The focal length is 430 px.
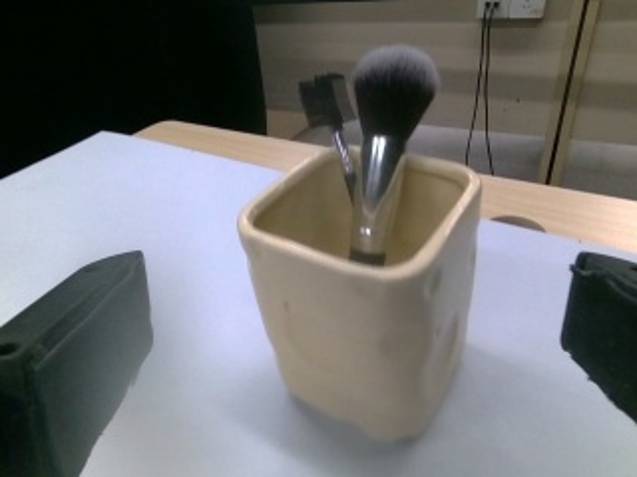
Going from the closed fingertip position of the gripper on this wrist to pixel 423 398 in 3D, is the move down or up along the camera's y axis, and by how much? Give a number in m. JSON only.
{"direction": "down", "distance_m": 0.059}

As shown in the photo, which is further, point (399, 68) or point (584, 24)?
point (584, 24)

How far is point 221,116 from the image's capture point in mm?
1358

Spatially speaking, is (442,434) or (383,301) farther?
(442,434)

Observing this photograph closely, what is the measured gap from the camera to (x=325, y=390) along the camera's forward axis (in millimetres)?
195

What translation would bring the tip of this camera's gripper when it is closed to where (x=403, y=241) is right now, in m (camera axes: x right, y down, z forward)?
(0.035, -0.007, 0.107)

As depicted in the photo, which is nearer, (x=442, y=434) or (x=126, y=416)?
(x=442, y=434)

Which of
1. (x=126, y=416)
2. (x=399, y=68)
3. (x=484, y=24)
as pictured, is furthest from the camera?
(x=484, y=24)

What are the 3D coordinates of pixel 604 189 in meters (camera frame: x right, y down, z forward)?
(0.898, -0.153, 1.357)

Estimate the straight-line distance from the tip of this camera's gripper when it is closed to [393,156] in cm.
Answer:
8.4

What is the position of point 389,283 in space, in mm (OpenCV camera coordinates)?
(22, 14, 136)

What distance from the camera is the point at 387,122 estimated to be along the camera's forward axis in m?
0.176

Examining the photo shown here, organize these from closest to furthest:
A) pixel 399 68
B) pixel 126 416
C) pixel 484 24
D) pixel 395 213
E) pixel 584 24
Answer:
1. pixel 399 68
2. pixel 395 213
3. pixel 126 416
4. pixel 584 24
5. pixel 484 24

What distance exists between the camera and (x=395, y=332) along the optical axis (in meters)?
0.150

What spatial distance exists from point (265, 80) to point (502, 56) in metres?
0.900

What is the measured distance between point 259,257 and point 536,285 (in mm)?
191

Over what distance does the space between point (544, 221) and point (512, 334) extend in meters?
0.149

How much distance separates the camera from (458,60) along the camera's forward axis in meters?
1.308

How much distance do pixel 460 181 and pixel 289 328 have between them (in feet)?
0.309

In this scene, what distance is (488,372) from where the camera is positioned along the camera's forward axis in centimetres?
22.5

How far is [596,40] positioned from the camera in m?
1.116

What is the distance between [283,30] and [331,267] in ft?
5.320

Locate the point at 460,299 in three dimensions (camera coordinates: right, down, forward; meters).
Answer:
(0.060, 0.026, 0.184)

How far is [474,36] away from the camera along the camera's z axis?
1246 millimetres

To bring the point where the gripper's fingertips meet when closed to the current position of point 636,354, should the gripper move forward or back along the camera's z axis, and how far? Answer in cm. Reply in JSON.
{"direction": "back", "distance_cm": 3.9}

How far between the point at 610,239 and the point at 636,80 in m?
1.084

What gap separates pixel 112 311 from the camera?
0.074 meters
